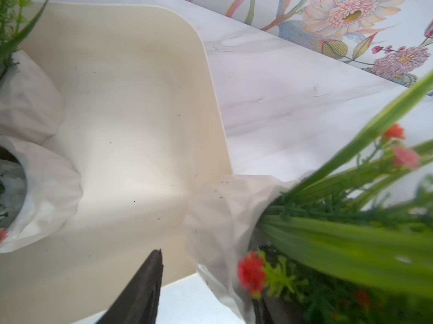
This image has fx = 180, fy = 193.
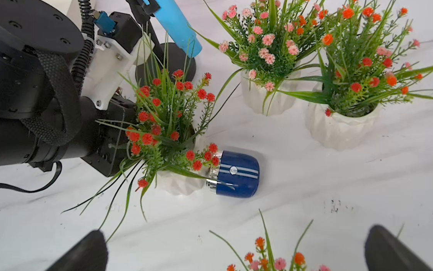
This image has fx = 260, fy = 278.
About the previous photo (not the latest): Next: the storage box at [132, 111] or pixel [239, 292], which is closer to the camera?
Pixel [239, 292].
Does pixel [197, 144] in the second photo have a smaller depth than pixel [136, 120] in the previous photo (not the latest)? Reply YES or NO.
NO.
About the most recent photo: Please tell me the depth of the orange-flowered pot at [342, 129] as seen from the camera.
328 mm.
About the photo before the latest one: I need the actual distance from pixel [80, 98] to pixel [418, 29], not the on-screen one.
538 mm.
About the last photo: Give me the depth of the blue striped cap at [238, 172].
352 mm.
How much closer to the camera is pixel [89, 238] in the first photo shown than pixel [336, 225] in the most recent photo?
138 mm.
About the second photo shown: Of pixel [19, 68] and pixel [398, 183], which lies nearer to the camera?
Pixel [19, 68].
